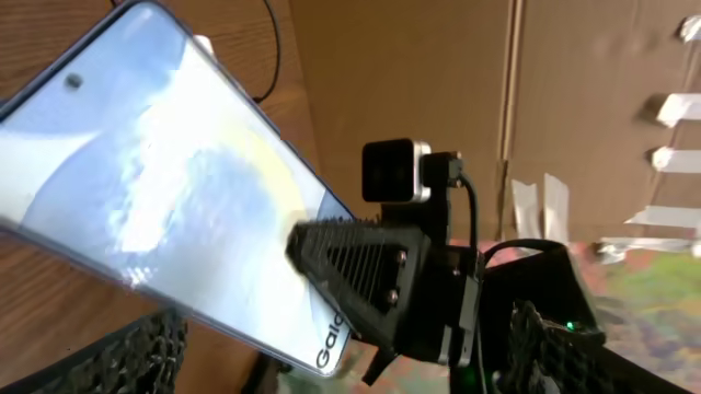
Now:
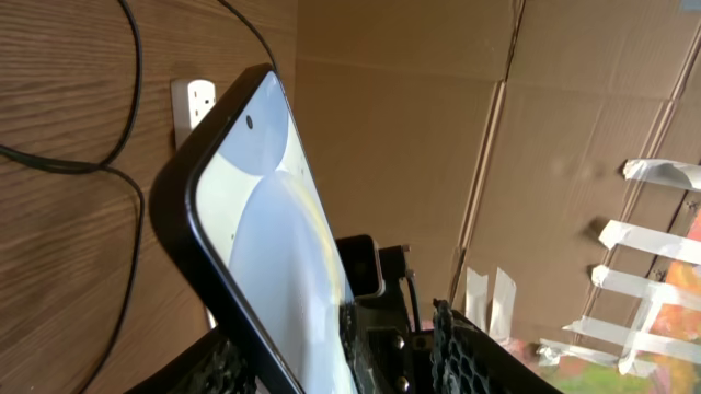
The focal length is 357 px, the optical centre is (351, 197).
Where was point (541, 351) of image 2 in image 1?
[604, 250]
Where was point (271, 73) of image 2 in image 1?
moved
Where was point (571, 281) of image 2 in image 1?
[629, 172]
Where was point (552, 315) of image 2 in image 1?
[612, 212]
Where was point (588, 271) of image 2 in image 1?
[648, 157]
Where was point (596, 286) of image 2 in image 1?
[659, 171]
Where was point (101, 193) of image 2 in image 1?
hidden
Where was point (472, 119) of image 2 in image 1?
[493, 16]
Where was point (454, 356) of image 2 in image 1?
on the gripper
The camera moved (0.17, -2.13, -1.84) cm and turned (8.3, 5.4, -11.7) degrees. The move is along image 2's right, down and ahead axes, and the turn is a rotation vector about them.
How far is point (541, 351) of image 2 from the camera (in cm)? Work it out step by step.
Match in image 1: (604, 250)
Lens distortion: small
Corrected for the turn = (604, 250) rotated by (-8.3, -5.4, 11.7) degrees = (545, 346)
Disparity in y = 346 - 351 = -5 px, too small to triangulate
Depth ≈ 87.7 cm
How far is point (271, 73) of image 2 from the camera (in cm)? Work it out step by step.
Match in image 1: it moved, so can't triangulate
Depth ≈ 10.7 cm
